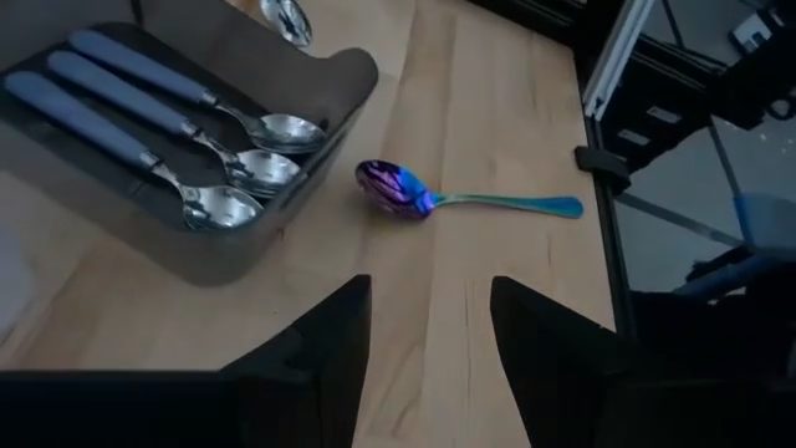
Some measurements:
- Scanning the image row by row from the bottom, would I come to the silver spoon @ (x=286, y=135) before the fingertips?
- no
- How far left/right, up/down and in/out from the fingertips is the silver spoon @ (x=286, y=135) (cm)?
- 8.1 cm to the left, 2.5 cm up, 15.5 cm forward
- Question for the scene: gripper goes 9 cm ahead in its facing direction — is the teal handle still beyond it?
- yes
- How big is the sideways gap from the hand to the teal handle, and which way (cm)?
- 12.6 cm to the right
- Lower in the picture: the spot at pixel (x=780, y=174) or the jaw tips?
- the jaw tips
